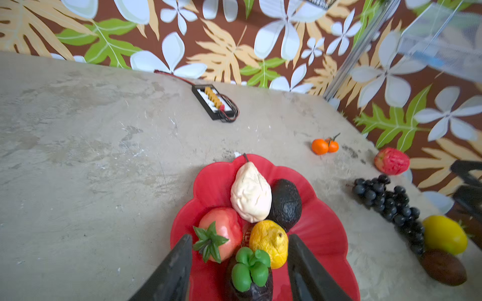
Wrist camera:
Give the straight-line distance between the dark leafy fruit at (250,276) and the tool tip.
A: 117 millimeters B: 195 millimeters
A

Give the depth of the apple at (221,234) relative to the camera.
A: 206 millimeters B: 469 millimeters C: 311 millimeters
A

Looking down from my wrist, is the bowl at (325,234) off to my left?
A: Yes B: No
B

Horizontal alignment with the apple at (221,234) requires moving which way, left or right?
A: left B: right
A

